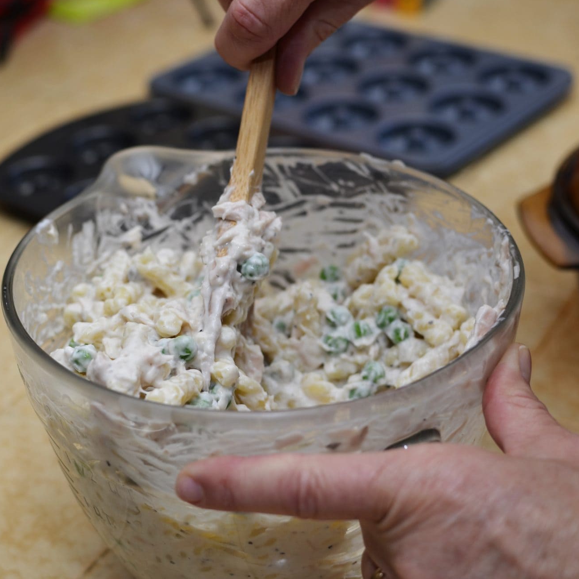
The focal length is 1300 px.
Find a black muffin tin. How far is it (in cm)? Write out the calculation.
Position in the image: (392, 94)
Edge pixels: (151, 87), (556, 102)
Size in the image = sqrt((556 - 151)**2 + (102 - 87)**2) = 405 px
Real size ~ 28.4 cm
Depth = focal length * real size / size in the image = 1300 * 28.4 / 405 = 91.2 cm
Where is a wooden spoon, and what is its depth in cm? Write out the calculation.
Position in the image: (252, 133)
Edge pixels: (225, 255), (272, 47)
Size in the image = sqrt((272 - 225)**2 + (255 - 47)**2) = 213 px
Real size ~ 9.0 cm
Depth = focal length * real size / size in the image = 1300 * 9.0 / 213 = 54.9 cm
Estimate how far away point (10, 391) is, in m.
0.662
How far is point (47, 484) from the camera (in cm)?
60.2
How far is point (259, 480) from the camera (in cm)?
43.3
